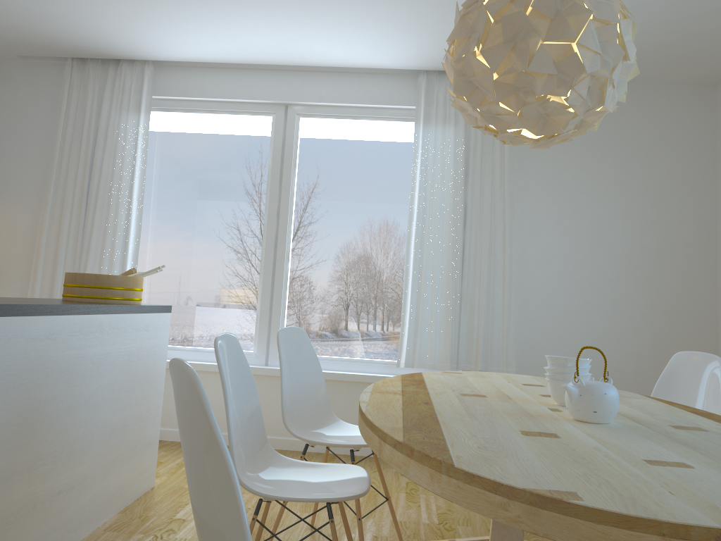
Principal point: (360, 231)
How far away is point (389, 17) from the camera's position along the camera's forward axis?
3674 mm

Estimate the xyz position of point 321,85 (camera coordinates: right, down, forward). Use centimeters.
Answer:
(-29, -107, 458)

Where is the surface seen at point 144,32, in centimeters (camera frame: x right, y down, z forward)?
(-142, -130, 410)

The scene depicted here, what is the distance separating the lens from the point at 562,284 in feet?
14.1

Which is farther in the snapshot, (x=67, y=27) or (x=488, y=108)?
(x=67, y=27)

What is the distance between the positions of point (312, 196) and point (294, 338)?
1920mm

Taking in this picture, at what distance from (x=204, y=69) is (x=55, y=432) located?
3.06 metres

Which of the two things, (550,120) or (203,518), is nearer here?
(203,518)

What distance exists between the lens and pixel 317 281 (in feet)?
14.8

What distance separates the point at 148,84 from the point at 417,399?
11.6ft

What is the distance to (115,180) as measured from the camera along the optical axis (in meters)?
4.49

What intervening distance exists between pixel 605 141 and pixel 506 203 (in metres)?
0.85

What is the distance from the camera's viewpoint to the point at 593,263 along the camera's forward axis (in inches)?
169

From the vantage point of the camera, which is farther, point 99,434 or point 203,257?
point 203,257

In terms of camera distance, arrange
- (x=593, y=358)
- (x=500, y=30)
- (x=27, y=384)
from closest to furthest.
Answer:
(x=500, y=30), (x=27, y=384), (x=593, y=358)

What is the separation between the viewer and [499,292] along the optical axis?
13.9 ft

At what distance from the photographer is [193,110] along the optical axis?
4.69 metres

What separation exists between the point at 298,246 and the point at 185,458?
344cm

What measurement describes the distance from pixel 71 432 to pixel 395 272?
8.27ft

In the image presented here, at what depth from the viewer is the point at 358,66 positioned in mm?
4452

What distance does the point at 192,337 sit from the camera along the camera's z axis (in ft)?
14.8

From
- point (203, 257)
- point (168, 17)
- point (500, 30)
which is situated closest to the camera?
point (500, 30)

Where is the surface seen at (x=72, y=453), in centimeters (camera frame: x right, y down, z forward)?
(-112, 87, 243)
